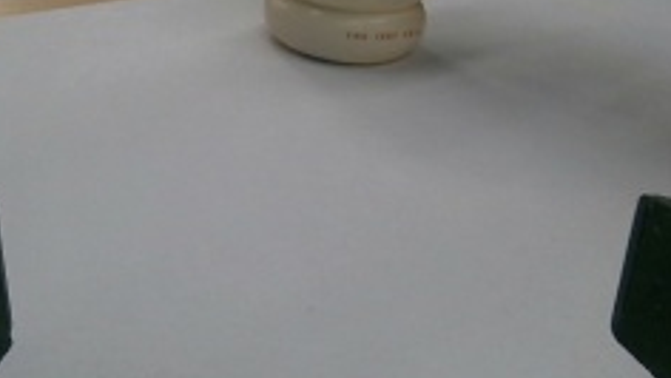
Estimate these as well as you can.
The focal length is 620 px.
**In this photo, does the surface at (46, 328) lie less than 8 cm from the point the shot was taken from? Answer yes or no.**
no

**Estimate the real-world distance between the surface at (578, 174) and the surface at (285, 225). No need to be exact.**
approximately 15 cm

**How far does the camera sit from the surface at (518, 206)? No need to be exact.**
approximately 28 cm

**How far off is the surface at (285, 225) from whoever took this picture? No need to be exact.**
approximately 24 cm

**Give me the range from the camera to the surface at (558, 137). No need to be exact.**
approximately 34 cm

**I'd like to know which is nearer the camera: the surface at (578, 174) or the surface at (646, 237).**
the surface at (646, 237)

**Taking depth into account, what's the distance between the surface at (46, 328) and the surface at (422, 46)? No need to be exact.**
approximately 32 cm

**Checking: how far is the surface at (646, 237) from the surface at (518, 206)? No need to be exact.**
approximately 19 cm

